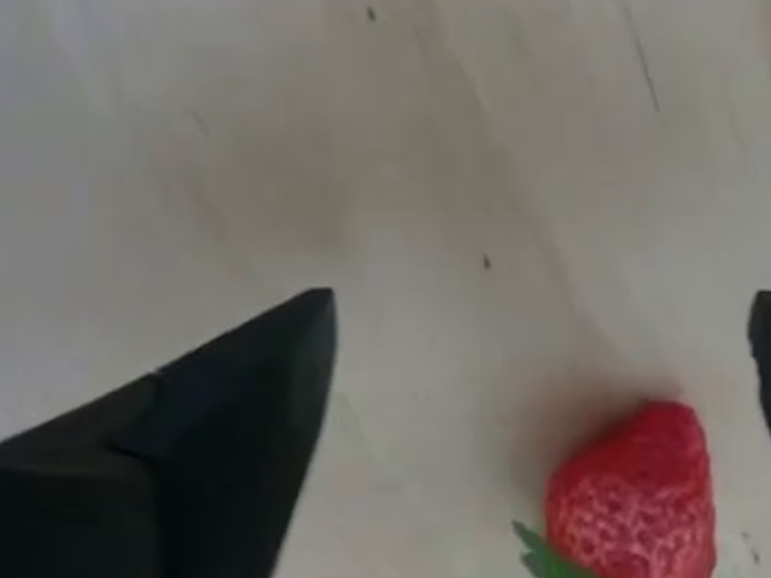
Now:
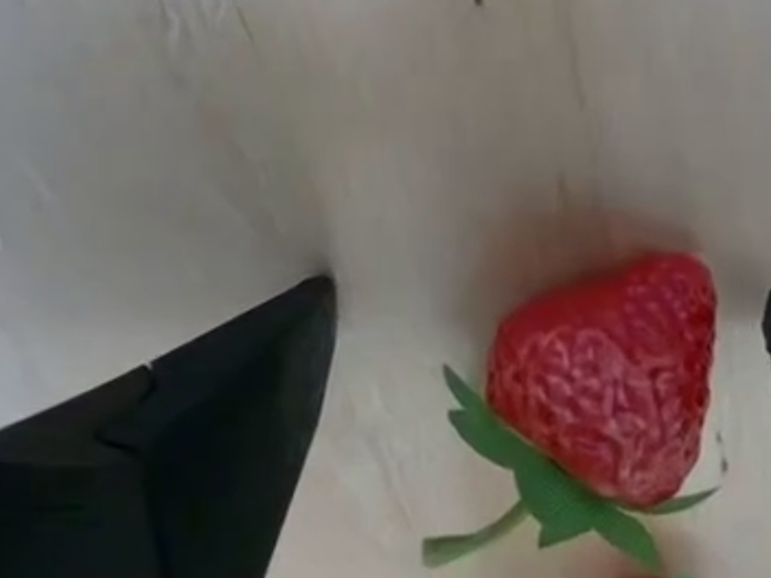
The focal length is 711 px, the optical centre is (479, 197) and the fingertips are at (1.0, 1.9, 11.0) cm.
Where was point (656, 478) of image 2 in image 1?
out of view
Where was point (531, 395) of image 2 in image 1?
[576, 532]
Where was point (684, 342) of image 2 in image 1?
[686, 473]
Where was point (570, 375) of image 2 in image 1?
[600, 512]
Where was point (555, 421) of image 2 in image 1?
[596, 549]
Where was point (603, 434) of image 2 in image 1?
[633, 553]
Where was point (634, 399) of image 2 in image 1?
[652, 522]
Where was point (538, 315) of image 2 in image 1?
[571, 472]
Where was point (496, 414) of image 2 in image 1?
[556, 552]
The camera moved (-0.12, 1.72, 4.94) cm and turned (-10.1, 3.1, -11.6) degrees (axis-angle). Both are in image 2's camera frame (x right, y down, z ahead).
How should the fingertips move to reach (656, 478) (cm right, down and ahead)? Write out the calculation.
Match in image 1: out of view, so can't triangulate
Estimated depth ≈ 10.4 cm
Right of the camera = (x − centre x) × depth / focal length = (656 − 479) × 10.4 / 711 = 2.6 cm
Down from the camera = (y − centre y) × depth / focal length = (478 − 197) × 10.4 / 711 = 4.1 cm
From the fingertips = (right, down, depth) − fingertips = (2.6, 4.1, 10.4) − (1.0, 1.9, 11.0) = (1.6, 2.2, -0.6) cm
Would the fingertips close on that exact spot? no
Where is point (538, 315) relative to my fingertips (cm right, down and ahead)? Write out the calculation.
Match in image 1: (571, 472)
Lens distortion: too large to triangulate
Estimated depth ≈ 10.2 cm
Right of the camera = (x − centre x) × depth / focal length = (538 − 479) × 10.2 / 711 = 0.8 cm
Down from the camera = (y − centre y) × depth / focal length = (315 − 197) × 10.2 / 711 = 1.7 cm
From the fingertips = (right, down, depth) − fingertips = (0.8, 1.7, 10.2) − (1.0, 1.9, 11.0) = (-0.2, -0.2, -0.8) cm
Would the fingertips close on that exact spot? yes
